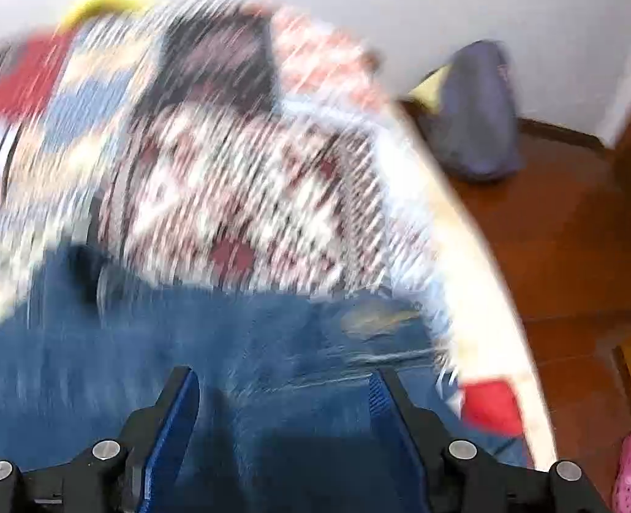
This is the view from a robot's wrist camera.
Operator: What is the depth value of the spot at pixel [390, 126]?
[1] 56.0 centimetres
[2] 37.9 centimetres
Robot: 2
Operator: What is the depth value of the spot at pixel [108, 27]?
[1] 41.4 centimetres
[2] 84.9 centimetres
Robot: 1
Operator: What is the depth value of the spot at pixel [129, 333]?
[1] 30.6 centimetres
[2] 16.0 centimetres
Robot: 2
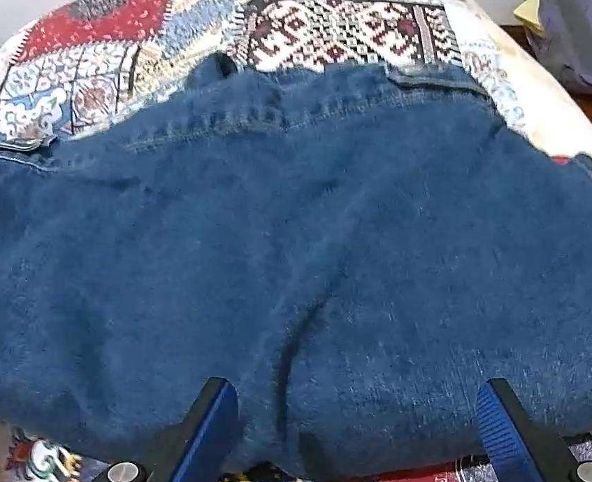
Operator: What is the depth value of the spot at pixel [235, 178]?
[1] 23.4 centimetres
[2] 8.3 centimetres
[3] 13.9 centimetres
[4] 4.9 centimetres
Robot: 1
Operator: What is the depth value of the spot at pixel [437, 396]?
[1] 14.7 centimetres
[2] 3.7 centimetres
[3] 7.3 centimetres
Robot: 1
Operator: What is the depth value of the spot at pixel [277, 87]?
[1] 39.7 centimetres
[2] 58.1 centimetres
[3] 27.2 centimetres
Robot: 3
